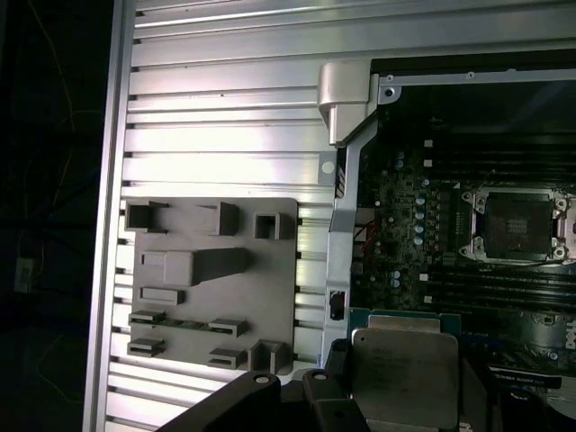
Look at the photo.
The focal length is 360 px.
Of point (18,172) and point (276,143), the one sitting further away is point (18,172).
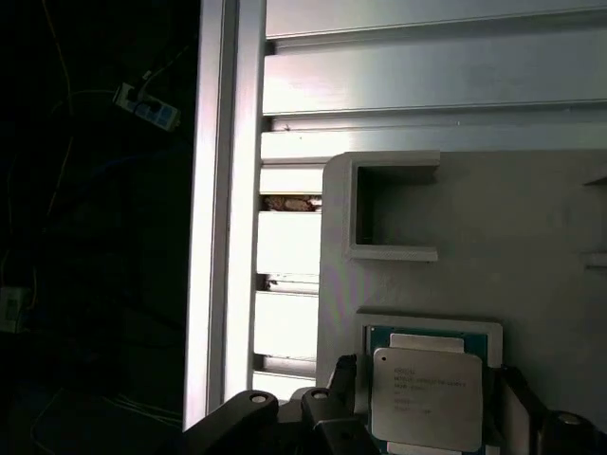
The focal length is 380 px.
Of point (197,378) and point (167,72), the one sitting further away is point (167,72).
